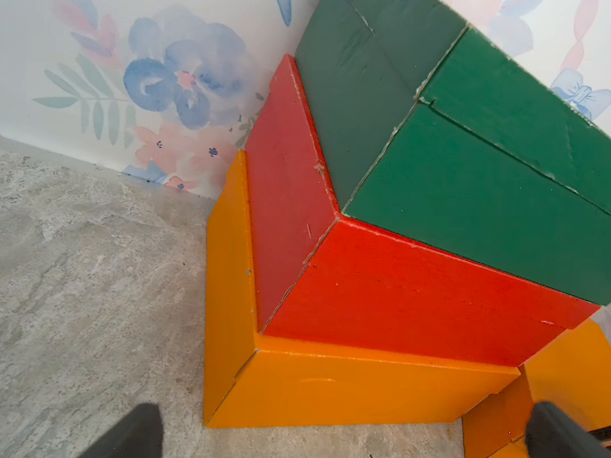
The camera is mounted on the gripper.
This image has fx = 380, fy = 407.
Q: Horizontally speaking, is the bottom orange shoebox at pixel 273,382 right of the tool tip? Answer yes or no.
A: no
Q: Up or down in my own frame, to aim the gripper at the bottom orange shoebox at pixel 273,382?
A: down
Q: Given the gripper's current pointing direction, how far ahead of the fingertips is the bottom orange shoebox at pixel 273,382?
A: 15.3 centimetres
